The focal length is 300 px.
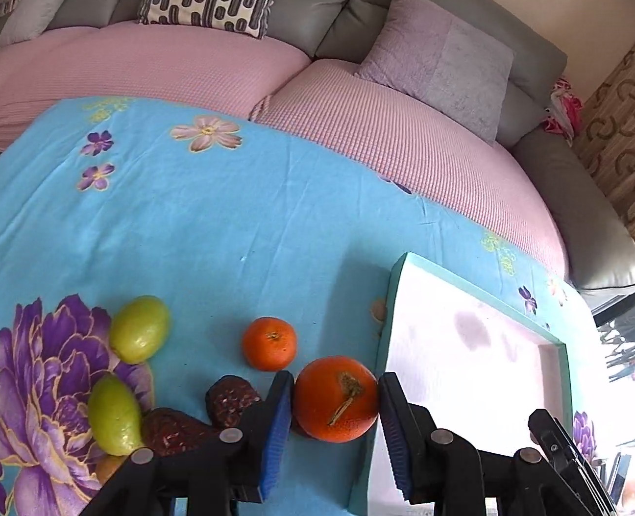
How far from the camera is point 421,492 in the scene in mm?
54

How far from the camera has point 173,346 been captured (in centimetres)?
19.0

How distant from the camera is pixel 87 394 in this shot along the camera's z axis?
14.5 centimetres

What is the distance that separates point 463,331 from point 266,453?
27.7cm

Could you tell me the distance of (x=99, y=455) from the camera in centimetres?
12.6

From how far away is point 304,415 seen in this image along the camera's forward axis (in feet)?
0.332

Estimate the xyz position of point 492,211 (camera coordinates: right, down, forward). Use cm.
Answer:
(31.7, -9.4, 48.1)

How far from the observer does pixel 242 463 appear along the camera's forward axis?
63 millimetres

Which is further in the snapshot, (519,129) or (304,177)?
(519,129)

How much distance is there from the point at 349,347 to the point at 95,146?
1.151 feet

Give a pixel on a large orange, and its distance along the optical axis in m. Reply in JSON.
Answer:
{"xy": [335, 400], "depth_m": 0.099}

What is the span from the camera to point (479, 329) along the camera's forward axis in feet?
0.968

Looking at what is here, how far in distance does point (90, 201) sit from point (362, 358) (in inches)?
11.48

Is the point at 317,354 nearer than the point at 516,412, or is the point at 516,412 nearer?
the point at 317,354

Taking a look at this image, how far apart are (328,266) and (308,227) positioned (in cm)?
4.6

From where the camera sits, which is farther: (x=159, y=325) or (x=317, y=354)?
(x=317, y=354)

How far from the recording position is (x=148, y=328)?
16.8 cm

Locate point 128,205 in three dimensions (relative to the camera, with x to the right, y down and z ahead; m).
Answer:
(-0.175, -0.055, 0.238)

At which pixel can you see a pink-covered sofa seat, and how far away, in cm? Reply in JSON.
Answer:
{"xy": [180, 67], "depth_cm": 42.7}
